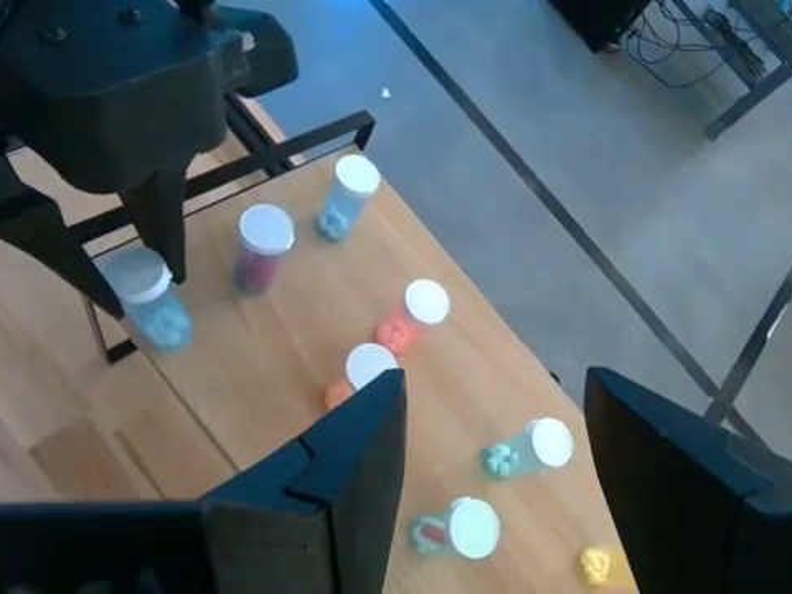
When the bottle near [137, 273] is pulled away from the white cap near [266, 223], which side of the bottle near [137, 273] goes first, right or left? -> left
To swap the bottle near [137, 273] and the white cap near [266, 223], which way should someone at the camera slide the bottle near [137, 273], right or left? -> right
